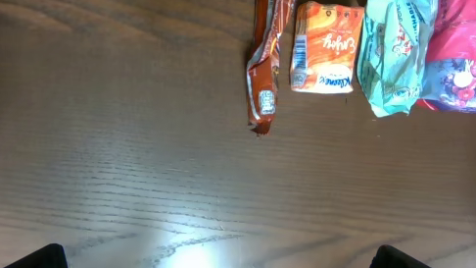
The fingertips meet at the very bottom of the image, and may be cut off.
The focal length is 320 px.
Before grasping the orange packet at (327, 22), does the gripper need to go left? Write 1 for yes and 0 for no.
0
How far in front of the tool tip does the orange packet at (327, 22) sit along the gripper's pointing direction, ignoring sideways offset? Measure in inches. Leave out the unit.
8.3
